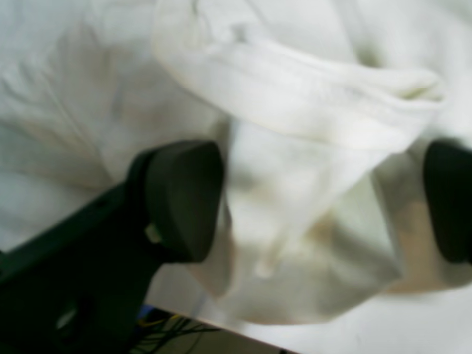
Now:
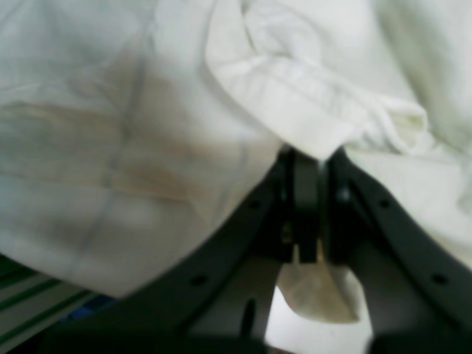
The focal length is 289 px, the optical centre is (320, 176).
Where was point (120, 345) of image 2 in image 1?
on the gripper
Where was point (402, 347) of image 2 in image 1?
on the gripper
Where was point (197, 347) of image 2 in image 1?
on the gripper
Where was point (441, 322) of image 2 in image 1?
on the gripper
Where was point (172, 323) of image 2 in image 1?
on the gripper
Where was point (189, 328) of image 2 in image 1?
on the gripper
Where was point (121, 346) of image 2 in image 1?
on the gripper
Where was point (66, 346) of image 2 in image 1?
on the gripper
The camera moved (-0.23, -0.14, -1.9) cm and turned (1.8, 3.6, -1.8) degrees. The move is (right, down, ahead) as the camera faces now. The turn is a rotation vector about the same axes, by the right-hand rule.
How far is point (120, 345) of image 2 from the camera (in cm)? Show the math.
Match in image 1: it moves with the camera, so can't triangulate
Depth by eye ~ 3.9 cm
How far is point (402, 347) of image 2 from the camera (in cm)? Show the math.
Match in image 1: it moves with the camera, so can't triangulate
Depth by eye ~ 4.0 cm
